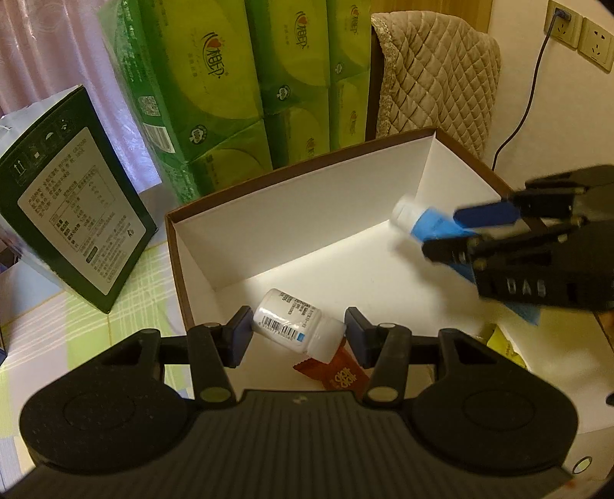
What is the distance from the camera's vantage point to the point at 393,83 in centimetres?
35.4

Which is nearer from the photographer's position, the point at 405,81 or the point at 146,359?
the point at 146,359

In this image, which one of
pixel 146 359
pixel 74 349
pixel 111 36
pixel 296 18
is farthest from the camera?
pixel 74 349

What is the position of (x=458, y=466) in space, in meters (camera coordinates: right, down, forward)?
(0.029, 0.041, 0.035)

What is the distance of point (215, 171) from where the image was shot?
0.21 m

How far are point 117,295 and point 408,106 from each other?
0.49m

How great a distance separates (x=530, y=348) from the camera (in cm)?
19.7

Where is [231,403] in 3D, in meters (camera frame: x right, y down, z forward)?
(-0.016, 0.038, 0.059)

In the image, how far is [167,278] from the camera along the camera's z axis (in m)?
0.28

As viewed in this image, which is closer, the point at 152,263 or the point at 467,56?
the point at 152,263

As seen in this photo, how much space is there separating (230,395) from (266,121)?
0.704 ft

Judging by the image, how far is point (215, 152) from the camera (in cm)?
20.2

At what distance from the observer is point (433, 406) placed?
0.171 feet

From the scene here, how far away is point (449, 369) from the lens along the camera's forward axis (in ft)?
0.22

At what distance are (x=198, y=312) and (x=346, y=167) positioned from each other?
15.3 cm

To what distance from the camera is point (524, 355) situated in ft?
0.68

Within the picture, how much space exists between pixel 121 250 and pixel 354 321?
0.26 m
